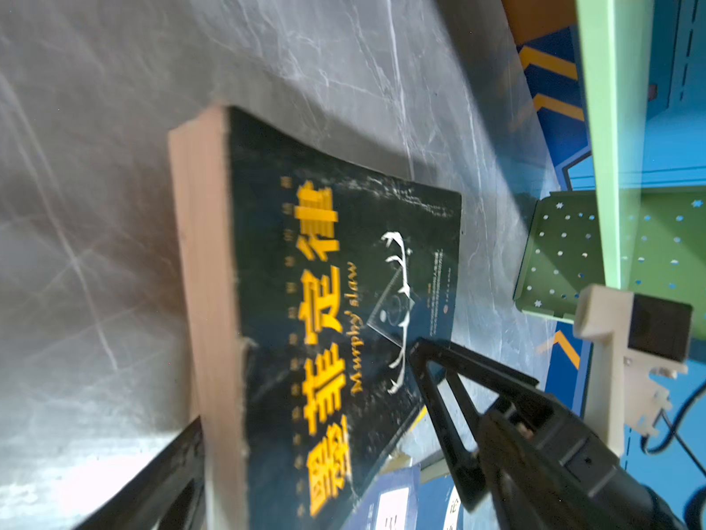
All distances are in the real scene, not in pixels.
- How far is the spot at pixel (350, 395) away from the spot at pixel (578, 426)?
- 10.4 cm.
- How far apart are the spot at pixel (532, 365) and the spot at pixel (423, 488) in real space, point to point?
- 42.4 cm.
- Work out how far the spot at pixel (350, 395) is from the camera's viewpoint.
- 13.2 cm.
- What's the camera's distance to the spot at pixel (532, 365)?
- 59.5 cm.
- Which one is farther, camera-wise: the spot at pixel (427, 224) or the spot at pixel (423, 488)?
- The spot at pixel (423, 488).
- Where along the depth axis is the spot at pixel (578, 426), counting from the camera?
- 13.5 cm.
- What's the depth to the spot at pixel (623, 478)?
- 15.6 cm.
